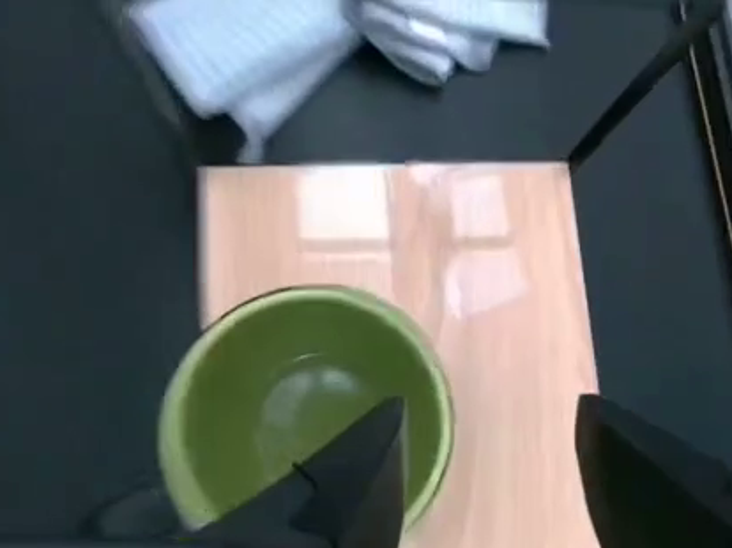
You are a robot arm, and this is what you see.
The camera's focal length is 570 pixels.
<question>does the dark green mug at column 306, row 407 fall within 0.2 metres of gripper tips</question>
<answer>Yes.</answer>
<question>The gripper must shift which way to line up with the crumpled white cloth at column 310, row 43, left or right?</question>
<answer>Left.</answer>
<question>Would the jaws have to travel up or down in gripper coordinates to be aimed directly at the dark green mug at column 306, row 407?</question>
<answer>Down.</answer>
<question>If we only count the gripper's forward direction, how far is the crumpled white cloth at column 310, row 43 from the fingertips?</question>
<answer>Approximately 0.279 metres.</answer>
